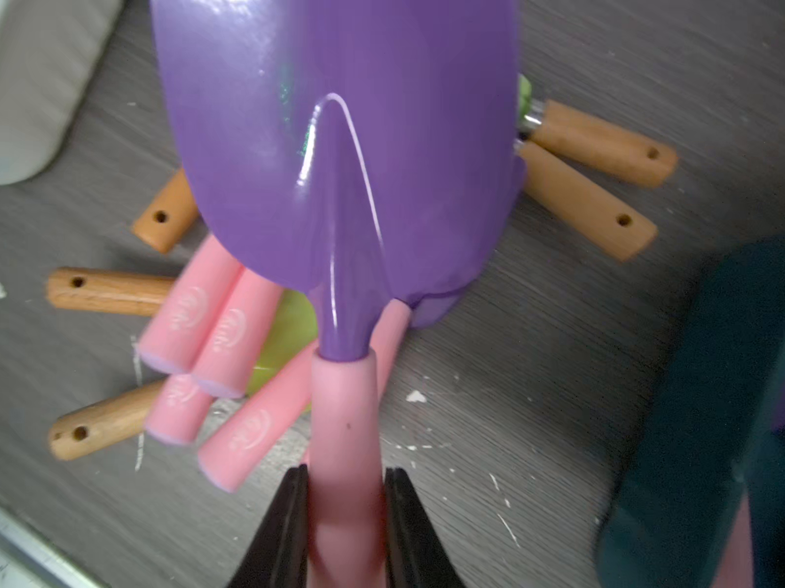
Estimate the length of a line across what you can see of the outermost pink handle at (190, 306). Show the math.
True span ~ 2.3 cm
Edge pixels: (169, 293), (214, 321)
Apparent span = sqrt((214 - 169)**2 + (321 - 293)**2) = 53 px
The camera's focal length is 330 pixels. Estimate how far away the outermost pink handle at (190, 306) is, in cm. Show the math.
Distance from the camera = focal length * true span / apparent span = 330 * 2.3 / 53 = 14.3 cm
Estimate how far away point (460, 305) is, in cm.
20.2
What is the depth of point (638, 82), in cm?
20.6
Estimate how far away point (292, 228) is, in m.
0.079
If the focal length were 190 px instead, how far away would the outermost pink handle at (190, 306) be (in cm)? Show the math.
Distance from the camera = focal length * true span / apparent span = 190 * 2.3 / 53 = 8.2 cm
